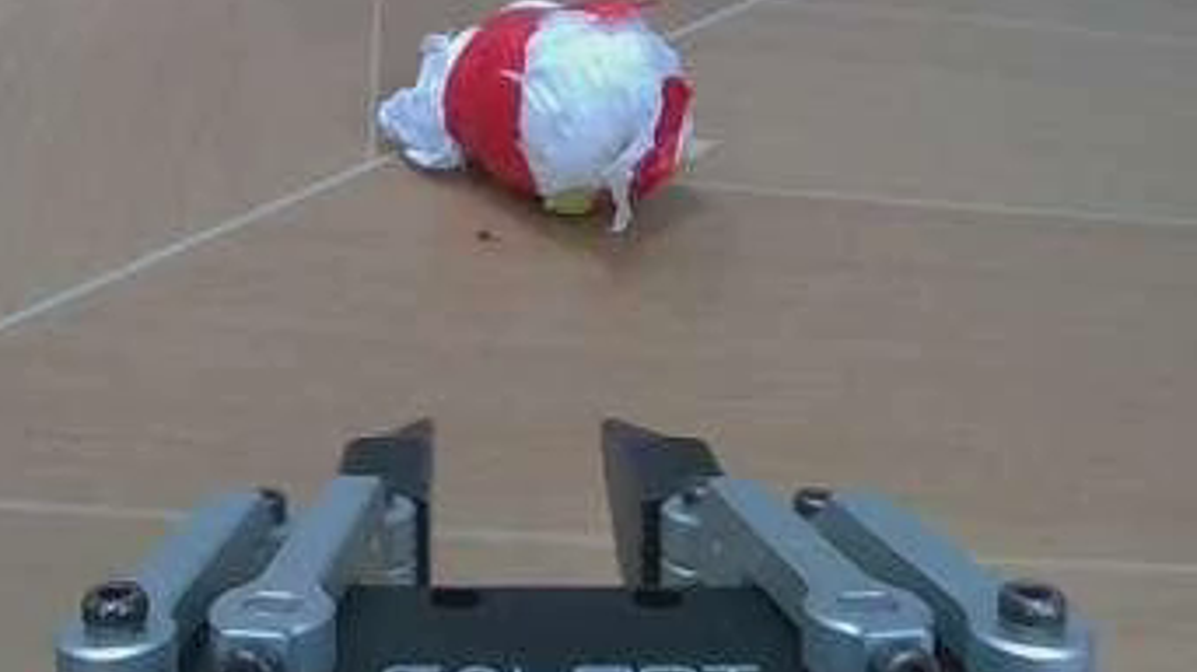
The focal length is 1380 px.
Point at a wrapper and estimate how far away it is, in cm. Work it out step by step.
Pixel: (544, 103)
Endpoints: (422, 49), (695, 138)
Size in the image = √((695 − 422)² + (138 − 49)²) = 287 px
Real size ≈ 7.9 cm
Depth = focal length × real size / size in the image = 1380 × 7.9 / 287 = 38.0 cm
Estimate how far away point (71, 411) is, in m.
0.288
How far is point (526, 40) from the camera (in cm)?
35.9
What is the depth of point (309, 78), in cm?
42.9
